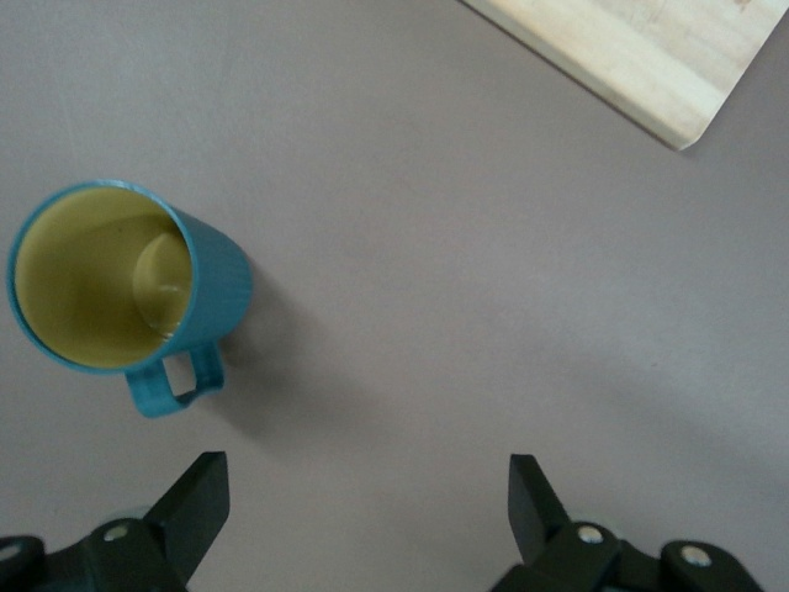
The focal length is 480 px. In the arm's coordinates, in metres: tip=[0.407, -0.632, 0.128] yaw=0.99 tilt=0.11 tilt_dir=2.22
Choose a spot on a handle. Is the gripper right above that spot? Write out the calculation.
Handle: at (154, 397)
Spot straight below the gripper: (374, 404)
Error right in the image: about -0.099 m
Error up in the image: about 0.021 m
Image right, in the arm's axes = (cos(yaw), sin(yaw)) = (cos(0.99), sin(0.99)) = (0.549, 0.836)
Image up, in the arm's axes = (-sin(yaw), cos(yaw)) = (-0.836, 0.549)
Move = error right * image right + error up * image up = -0.099 * (0.549, 0.836) + 0.021 * (-0.836, 0.549) = (-0.072, -0.071) m
Target = tip + move = (0.407, -0.632) + (-0.072, -0.071) = (0.335, -0.703) m
Distance to move = sqrt((-0.072)^2 + (-0.071)^2) = 0.101 m
Lined up (within 0.02 m)? 0.101 >= 0.02, so no
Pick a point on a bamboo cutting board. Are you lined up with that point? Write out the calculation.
Bamboo cutting board: at (663, 61)
Spot straight below the gripper: (374, 404)
Error right in the image: about 0.182 m
Error up in the image: about 0.210 m
Image right, in the arm's axes = (cos(yaw), sin(yaw)) = (cos(0.99), sin(0.99)) = (0.549, 0.836)
Image up, in the arm's axes = (-sin(yaw), cos(yaw)) = (-0.836, 0.549)
Move = error right * image right + error up * image up = 0.182 * (0.549, 0.836) + 0.210 * (-0.836, 0.549) = (-0.076, 0.267) m
Target = tip + move = (0.407, -0.632) + (-0.076, 0.267) = (0.331, -0.365) m
Distance to move = sqrt((-0.076)^2 + 0.267^2) = 0.278 m
Lined up (within 0.02 m)? 0.278 >= 0.02, so no
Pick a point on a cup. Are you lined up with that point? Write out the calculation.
Cup: at (121, 283)
Spot straight below the gripper: (374, 404)
Error right in the image: about -0.145 m
Error up in the image: about 0.077 m
Image right, in the arm's axes = (cos(yaw), sin(yaw)) = (cos(0.99), sin(0.99)) = (0.549, 0.836)
Image up, in the arm's axes = (-sin(yaw), cos(yaw)) = (-0.836, 0.549)
Move = error right * image right + error up * image up = -0.145 * (0.549, 0.836) + 0.077 * (-0.836, 0.549) = (-0.144, -0.079) m
Target = tip + move = (0.407, -0.632) + (-0.144, -0.079) = (0.263, -0.711) m
Distance to move = sqrt((-0.144)^2 + (-0.079)^2) = 0.164 m
Lined up (within 0.02 m)? 0.164 >= 0.02, so no
